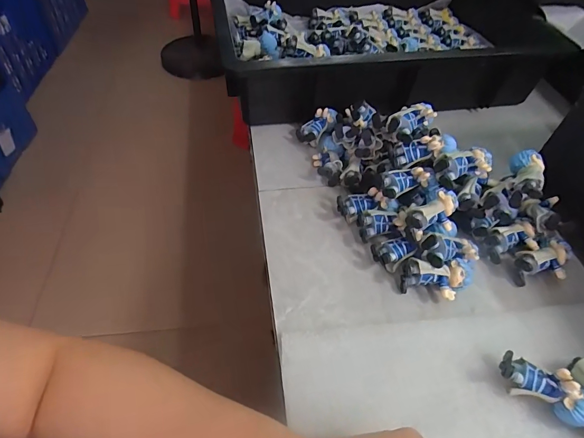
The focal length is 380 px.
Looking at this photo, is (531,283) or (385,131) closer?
(531,283)

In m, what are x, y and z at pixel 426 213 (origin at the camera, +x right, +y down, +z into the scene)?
(0.117, -0.004, 0.327)

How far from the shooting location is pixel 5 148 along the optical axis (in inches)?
58.64

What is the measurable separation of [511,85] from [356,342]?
16.56 inches

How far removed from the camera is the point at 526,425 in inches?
10.87

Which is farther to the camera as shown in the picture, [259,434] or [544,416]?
[544,416]

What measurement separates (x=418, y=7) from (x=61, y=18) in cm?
217.1

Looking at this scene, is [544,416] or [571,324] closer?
[544,416]

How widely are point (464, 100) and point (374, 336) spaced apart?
0.37 m

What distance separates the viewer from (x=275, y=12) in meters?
0.59

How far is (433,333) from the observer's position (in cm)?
31.5

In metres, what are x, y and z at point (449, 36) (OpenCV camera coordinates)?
(0.262, -0.305, 0.628)

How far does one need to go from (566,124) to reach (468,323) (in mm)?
239

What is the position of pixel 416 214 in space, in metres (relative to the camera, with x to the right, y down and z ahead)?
(0.109, -0.004, 0.329)

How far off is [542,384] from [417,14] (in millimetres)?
621

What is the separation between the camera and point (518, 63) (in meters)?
0.46

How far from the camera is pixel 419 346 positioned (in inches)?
12.01

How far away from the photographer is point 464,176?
380 mm

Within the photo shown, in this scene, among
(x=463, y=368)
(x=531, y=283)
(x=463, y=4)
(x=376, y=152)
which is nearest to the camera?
(x=463, y=368)

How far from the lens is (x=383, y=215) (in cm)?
36.6

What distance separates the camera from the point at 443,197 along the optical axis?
34.6 cm

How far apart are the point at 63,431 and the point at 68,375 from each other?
1.41 inches

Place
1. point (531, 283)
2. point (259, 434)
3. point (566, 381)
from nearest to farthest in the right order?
point (259, 434) < point (566, 381) < point (531, 283)
